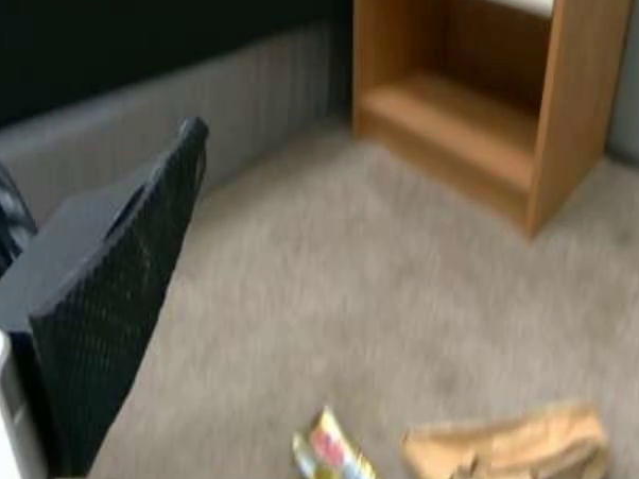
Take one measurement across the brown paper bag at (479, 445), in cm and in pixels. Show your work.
True size ≈ 19.2 cm
Opposite edges: (402, 445), (607, 445)
Apparent size = 607 - 402 = 205 px
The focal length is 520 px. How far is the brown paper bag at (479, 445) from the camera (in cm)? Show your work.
Depth = focal length · true size / apparent size = 520 · 19.2 / 205 = 48.7 cm
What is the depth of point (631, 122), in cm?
98.4
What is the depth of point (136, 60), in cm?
70.3
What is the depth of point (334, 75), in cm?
106.9
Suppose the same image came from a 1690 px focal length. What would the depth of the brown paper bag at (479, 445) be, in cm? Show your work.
Depth = focal length · true size / apparent size = 1690 · 19.2 / 205 = 158.3 cm
